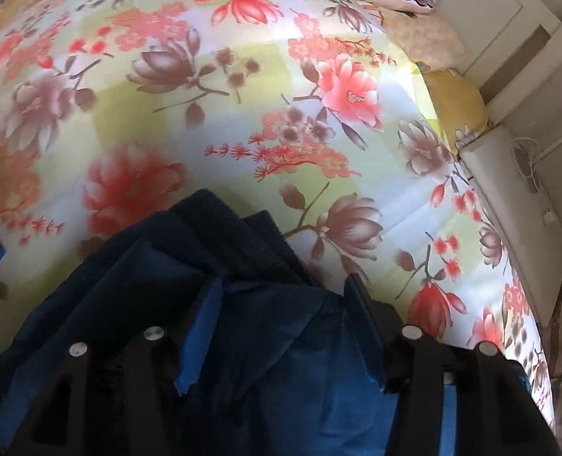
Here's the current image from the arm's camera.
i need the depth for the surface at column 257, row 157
19.5 centimeters.
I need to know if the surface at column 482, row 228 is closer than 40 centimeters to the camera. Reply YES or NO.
YES.
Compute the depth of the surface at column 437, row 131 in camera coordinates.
26.1 centimeters.
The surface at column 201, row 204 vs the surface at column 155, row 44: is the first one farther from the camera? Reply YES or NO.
NO.
